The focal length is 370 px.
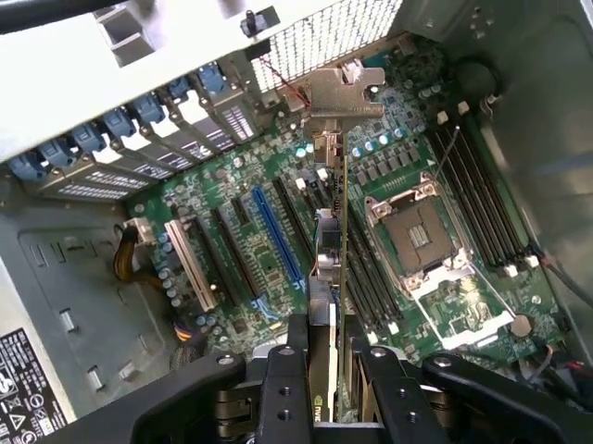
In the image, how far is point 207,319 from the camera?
327 millimetres

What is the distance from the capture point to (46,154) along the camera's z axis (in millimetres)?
209

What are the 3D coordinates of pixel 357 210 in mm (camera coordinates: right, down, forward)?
(55, -14, 330)

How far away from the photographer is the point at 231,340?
333 mm

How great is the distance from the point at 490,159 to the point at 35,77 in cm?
43.8

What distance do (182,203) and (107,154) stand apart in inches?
4.36

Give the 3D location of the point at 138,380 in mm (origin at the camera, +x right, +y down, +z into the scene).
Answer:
(-110, 108, 253)

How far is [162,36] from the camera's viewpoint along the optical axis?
1.130 feet

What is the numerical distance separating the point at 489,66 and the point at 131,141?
268 mm

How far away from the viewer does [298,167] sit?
331mm

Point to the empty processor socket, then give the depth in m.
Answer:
(421, 231), 0.329 m

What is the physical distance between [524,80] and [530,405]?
24.9cm

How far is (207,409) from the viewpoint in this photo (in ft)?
0.30

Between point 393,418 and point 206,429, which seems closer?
point 393,418

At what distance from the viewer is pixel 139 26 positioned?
0.33m

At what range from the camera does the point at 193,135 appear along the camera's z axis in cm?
25.7

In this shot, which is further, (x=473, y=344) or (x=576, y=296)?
(x=576, y=296)

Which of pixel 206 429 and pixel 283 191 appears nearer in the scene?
pixel 206 429

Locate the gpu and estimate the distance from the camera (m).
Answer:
(340, 240), 0.149 m
